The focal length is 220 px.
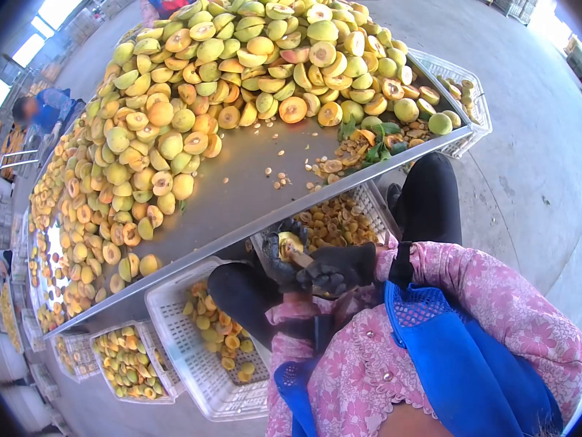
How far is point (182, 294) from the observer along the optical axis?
31.19 inches

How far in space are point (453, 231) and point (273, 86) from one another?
0.500m

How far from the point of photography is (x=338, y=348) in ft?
0.863

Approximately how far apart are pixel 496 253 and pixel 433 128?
2.571 ft

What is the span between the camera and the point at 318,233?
727 mm

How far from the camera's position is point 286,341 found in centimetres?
34.8

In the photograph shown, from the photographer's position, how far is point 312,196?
408mm

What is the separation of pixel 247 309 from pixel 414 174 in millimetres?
455

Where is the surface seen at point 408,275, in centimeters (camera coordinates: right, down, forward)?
(17.8, 8.6, 29.7)

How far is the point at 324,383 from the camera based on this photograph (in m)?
0.218

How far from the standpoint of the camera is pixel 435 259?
279mm

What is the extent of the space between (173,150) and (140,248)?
0.290 meters

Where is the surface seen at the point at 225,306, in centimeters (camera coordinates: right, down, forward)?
(-12.7, 16.9, 39.7)

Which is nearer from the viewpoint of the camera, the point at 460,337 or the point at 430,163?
the point at 460,337

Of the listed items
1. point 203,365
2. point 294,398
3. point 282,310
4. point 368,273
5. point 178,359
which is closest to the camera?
point 294,398

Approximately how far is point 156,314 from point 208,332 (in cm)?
22.6

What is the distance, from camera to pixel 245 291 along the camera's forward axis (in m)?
0.396

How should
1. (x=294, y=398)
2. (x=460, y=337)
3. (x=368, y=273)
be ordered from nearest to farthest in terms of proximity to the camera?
(x=460, y=337), (x=294, y=398), (x=368, y=273)

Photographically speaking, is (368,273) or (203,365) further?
(203,365)

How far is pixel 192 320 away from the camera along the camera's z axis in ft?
2.521

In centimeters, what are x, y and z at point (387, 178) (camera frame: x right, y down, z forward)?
(38.6, -16.4, 83.0)

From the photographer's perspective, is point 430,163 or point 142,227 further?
point 142,227

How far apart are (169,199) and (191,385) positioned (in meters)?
0.627
